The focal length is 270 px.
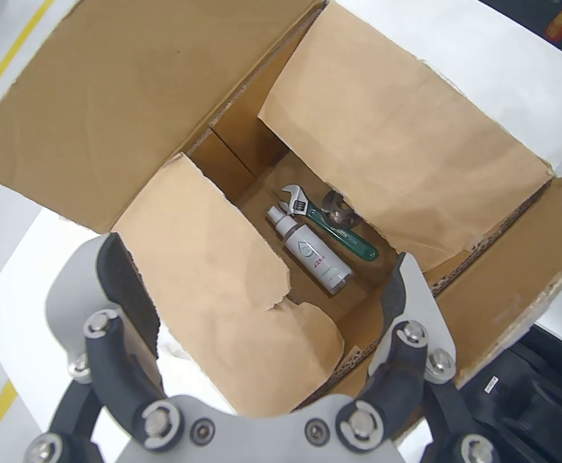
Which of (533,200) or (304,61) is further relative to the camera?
(304,61)

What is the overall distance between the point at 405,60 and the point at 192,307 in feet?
0.896

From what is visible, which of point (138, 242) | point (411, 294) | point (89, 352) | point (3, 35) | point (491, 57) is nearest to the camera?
point (89, 352)

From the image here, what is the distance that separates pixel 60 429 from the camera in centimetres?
6.4

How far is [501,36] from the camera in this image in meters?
0.362

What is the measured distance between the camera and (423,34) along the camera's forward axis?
38.2 cm

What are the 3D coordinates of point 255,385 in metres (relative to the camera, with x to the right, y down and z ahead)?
(-0.020, 0.126, 0.212)

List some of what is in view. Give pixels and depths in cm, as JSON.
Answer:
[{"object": "white spray bottle", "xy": [314, 255], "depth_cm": 33.9}, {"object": "green-handled wrench", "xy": [333, 225], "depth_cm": 36.6}]

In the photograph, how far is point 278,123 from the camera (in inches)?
11.08

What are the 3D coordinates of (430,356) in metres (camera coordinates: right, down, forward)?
(0.047, 0.039, 0.084)

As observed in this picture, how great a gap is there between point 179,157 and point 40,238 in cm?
43.6

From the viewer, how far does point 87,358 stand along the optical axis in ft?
0.222

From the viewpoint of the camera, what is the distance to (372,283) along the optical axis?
0.351m

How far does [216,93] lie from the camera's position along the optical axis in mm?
253

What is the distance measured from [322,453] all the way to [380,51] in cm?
27.6

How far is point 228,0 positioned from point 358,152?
0.168 metres

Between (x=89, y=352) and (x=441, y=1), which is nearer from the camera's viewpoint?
(x=89, y=352)

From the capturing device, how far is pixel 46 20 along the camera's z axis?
138.8 cm
